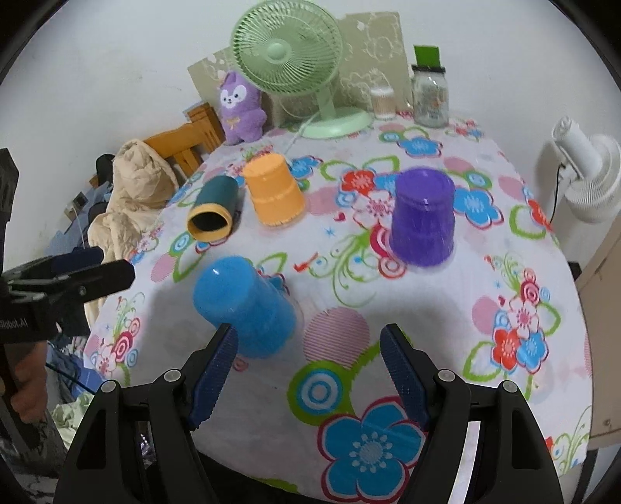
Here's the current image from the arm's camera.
Hey, the place where the purple cup at (423, 217) is: how would the orange cup at (276, 196) have to move to get there, in the camera's left/right, up/down and forward/back? Right: 128 mm, down: 42 mm, back: 99 mm.
which way does the purple cup at (423, 217) need to move to get to the blue cup at (231, 294)? left or right? Left.
Moving the purple plush toy toward the purple cup at (423, 217): is that a move to the left or to the right in this view? Right.
Would carrying the purple plush toy to the purple cup at (423, 217) move it farther from the camera or closer to the camera? Closer.
Does the orange cup at (276, 196) measure less than 110 mm in width? Yes.
In the image, to move the purple plush toy to the purple cup at (423, 217), is the direction down or up? Down.
